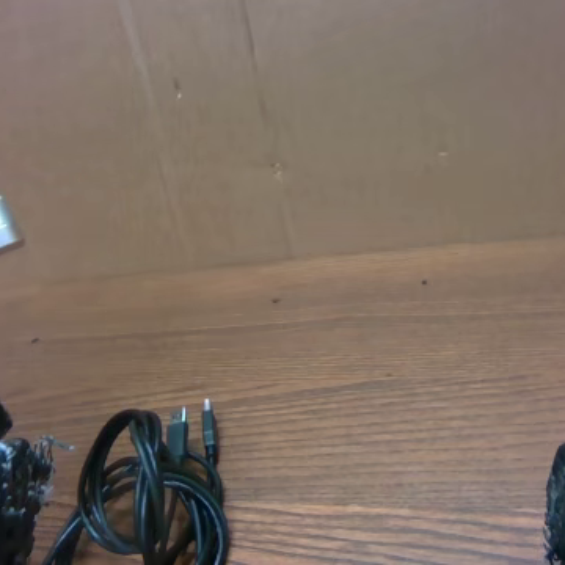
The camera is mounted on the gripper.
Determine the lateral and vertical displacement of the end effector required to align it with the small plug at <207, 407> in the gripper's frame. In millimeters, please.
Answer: The sideways and vertical offset from the gripper's axis to the small plug at <207, 407> is 74mm left and 176mm down.
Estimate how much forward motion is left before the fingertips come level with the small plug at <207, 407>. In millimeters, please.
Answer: Counting only the direction the gripper points, the small plug at <207, 407> is ahead of the jaw tips by 239mm.
